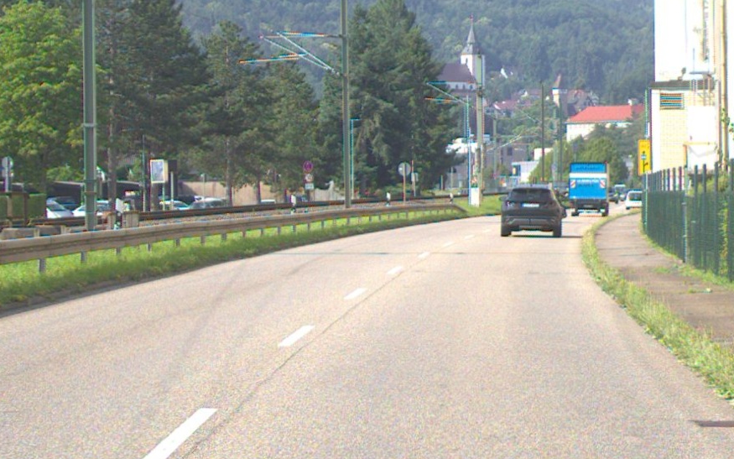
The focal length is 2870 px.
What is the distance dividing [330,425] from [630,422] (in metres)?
2.05

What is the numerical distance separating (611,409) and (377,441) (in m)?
3.26

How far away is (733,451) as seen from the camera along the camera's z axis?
666 inches

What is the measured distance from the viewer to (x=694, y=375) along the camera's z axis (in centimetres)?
2389

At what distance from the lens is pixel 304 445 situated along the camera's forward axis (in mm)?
17074

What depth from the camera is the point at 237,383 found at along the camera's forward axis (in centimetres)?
2206

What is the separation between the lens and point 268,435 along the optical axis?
17762 millimetres

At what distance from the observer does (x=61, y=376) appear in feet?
74.6

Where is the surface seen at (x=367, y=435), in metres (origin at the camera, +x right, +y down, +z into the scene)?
(0.00, 1.27, 17.78)

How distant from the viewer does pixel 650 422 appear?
19.0 m

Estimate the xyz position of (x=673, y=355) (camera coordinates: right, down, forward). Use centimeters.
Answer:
(282, 115, 2644)

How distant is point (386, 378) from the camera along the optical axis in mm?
23087

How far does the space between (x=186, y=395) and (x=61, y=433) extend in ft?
11.1

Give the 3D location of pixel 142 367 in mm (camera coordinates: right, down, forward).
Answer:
(-1878, 1149, 24054)

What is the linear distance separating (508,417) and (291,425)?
171cm

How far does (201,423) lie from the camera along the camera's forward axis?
18466 mm
